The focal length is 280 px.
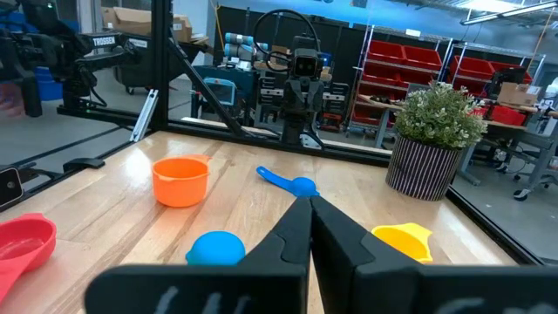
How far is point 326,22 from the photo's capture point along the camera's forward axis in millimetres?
4319

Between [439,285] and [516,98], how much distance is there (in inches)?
166.16

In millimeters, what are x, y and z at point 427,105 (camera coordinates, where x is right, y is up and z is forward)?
(285, 103, 540)

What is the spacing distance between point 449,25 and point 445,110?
487.1 centimetres

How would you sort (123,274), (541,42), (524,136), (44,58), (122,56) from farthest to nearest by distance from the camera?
(541,42)
(524,136)
(122,56)
(44,58)
(123,274)

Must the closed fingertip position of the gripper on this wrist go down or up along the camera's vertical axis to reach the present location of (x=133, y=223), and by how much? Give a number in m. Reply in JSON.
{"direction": "down", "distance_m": 0.068}

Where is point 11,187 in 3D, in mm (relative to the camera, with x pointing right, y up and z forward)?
(-347, -38, 359)

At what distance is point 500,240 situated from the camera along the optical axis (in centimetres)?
46.2

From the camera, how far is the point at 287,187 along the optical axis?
0.537 metres

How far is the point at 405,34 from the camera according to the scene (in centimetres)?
427.2

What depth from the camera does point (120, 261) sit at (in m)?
0.306

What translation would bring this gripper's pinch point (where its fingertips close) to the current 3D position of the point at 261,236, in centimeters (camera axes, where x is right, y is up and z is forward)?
(-3.5, -8.9, 27.7)

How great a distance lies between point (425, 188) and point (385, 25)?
457.9cm

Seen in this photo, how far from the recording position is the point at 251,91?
2761mm

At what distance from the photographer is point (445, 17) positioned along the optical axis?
4317 mm

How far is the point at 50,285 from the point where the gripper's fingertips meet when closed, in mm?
295

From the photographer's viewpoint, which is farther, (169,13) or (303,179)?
(169,13)

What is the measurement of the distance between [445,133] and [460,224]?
16.9 cm

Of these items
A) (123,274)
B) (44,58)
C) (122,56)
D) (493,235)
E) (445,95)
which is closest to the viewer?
(123,274)

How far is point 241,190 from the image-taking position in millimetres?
508

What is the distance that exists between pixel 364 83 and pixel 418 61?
855mm

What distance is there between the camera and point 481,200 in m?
2.838

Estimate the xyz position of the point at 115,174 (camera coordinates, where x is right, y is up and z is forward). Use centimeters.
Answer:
(-29.0, -2.7, 49.1)

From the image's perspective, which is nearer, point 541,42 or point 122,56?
point 122,56

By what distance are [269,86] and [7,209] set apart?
1.502 feet

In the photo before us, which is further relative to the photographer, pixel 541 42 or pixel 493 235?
pixel 541 42

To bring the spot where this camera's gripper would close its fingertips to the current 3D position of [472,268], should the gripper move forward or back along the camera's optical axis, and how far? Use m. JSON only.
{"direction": "back", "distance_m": 0.074}
